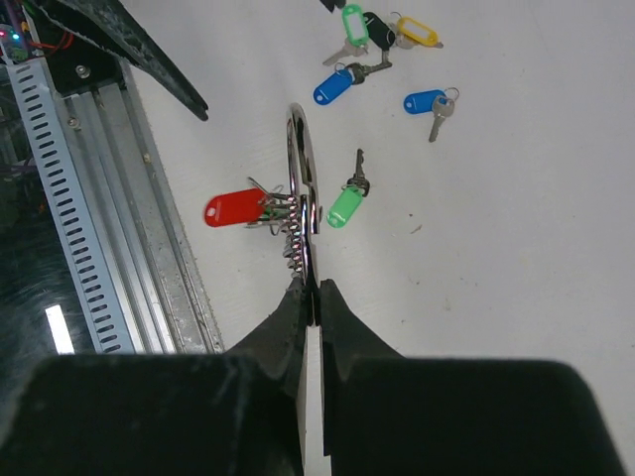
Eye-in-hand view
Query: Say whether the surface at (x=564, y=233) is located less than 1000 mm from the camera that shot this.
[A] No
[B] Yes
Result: [B] Yes
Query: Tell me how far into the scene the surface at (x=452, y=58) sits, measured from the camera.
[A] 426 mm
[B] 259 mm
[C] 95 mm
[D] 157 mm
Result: [A] 426 mm
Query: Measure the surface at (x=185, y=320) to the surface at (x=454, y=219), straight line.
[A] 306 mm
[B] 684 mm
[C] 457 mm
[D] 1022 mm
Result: [A] 306 mm
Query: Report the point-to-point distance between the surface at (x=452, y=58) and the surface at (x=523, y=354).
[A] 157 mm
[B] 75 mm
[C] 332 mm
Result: [C] 332 mm
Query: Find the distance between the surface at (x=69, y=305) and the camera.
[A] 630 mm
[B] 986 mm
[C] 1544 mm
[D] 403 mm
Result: [D] 403 mm
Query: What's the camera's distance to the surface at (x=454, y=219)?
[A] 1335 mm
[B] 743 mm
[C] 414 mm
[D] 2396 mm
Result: [C] 414 mm
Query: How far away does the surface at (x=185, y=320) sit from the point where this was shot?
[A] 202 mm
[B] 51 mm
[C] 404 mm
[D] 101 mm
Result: [C] 404 mm
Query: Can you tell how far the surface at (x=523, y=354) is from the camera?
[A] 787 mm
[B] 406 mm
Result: [B] 406 mm
